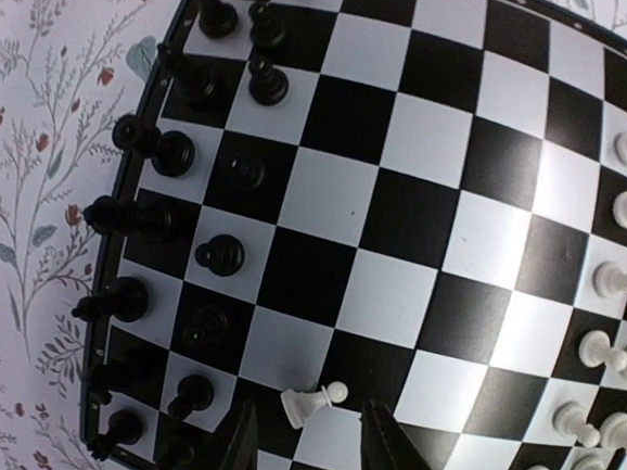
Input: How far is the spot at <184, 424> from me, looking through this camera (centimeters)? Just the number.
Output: 14.2
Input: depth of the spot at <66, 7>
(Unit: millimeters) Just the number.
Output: 172
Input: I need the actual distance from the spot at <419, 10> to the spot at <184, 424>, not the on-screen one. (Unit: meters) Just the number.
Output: 0.207
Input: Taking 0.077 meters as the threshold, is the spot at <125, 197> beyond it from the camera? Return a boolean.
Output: True
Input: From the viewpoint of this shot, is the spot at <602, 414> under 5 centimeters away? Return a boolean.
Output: False
